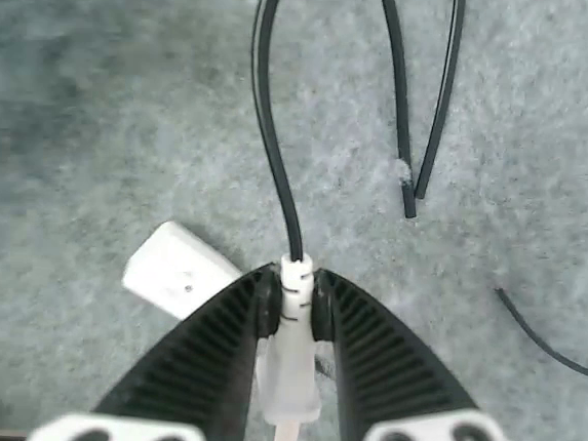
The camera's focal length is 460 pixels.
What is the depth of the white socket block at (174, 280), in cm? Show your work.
Actual span ≈ 3.6 cm
Endpoints: (156, 306), (203, 241)
Span in pixels = √((203 − 156)² + (306 − 241)²) = 80 px
Depth = focal length × actual span / span in pixels = 460 × 3.6 / 80 = 20.7 cm
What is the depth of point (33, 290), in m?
0.22
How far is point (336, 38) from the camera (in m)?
0.20
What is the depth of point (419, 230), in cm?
23.6
